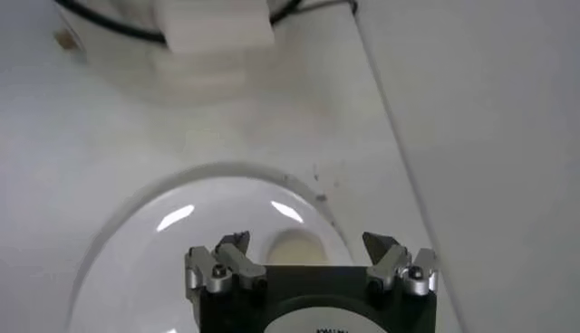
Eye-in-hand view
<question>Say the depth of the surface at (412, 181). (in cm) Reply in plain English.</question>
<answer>The surface at (412, 181) has a depth from the camera of 46.0 cm.</answer>
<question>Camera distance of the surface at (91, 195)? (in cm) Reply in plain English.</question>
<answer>The estimated depth of the surface at (91, 195) from the camera is 34.5 cm.</answer>
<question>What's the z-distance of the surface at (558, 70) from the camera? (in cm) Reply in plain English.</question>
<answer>The depth of the surface at (558, 70) is 25.6 cm.</answer>
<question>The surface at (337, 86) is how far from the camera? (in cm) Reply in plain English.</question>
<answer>From the viewpoint of this photo, the surface at (337, 86) is 46.6 cm away.</answer>
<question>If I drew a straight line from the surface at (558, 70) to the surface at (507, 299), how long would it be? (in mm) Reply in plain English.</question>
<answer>Measured point to point, the surface at (558, 70) and the surface at (507, 299) are 254 mm apart.</answer>
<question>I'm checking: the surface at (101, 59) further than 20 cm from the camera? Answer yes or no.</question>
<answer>Yes.</answer>
